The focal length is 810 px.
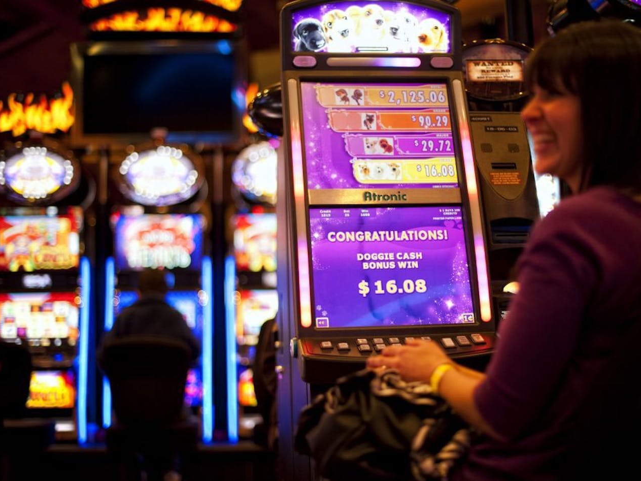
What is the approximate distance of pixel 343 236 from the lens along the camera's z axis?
2384 millimetres

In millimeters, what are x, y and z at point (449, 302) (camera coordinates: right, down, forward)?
(384, 184, 2411)

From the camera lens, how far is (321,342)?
2.26m

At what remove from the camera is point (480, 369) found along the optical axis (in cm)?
229

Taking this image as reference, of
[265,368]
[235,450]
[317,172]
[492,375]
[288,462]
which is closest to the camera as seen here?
[492,375]

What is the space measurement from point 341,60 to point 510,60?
714 mm

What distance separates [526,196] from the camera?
2.74 metres

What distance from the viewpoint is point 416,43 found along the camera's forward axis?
2.69m

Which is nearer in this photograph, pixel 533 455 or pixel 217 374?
pixel 533 455

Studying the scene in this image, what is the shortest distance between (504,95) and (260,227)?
3504 millimetres

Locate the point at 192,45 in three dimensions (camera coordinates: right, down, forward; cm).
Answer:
(-107, -162, 679)

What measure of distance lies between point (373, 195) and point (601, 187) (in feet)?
3.90

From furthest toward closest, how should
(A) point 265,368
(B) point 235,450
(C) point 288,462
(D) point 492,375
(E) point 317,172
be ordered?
1. (B) point 235,450
2. (A) point 265,368
3. (C) point 288,462
4. (E) point 317,172
5. (D) point 492,375

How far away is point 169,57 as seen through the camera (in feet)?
22.4

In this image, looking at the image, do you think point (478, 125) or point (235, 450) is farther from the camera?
point (235, 450)

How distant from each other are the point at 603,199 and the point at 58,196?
18.2 feet

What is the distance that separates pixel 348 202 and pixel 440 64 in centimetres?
60

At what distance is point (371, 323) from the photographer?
2.34 m

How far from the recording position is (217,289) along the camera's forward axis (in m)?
6.40

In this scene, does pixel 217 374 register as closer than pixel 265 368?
No

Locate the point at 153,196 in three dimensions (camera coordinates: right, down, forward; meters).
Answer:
(-1.28, -0.34, 6.26)

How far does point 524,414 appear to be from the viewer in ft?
4.02

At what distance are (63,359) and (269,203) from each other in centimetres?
191
